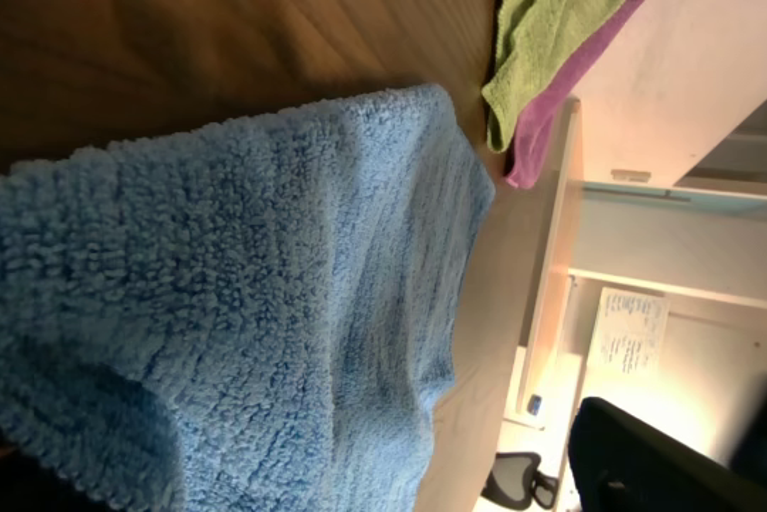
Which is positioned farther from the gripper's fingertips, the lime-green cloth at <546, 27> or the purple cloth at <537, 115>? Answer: The purple cloth.
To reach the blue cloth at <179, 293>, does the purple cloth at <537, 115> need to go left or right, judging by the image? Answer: Left.
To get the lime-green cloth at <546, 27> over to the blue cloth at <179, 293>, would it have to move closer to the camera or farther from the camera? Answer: Closer.
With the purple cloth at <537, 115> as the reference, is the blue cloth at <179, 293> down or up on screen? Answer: Down.
